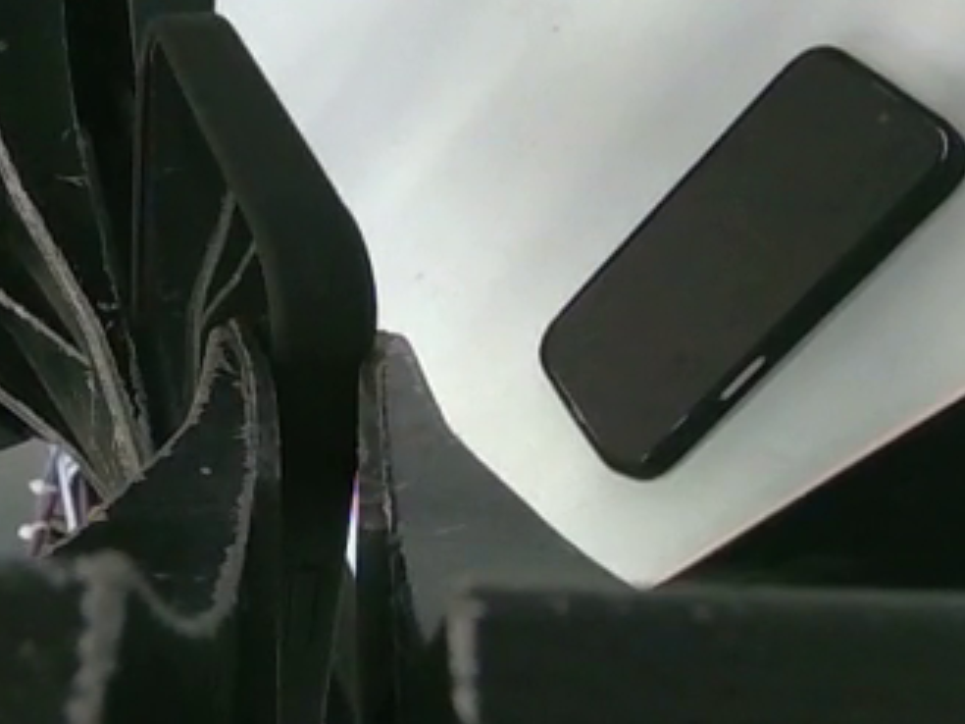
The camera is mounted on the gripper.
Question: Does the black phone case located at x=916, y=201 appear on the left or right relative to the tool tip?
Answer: Right

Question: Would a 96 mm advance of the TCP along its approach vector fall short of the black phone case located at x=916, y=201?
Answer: Yes

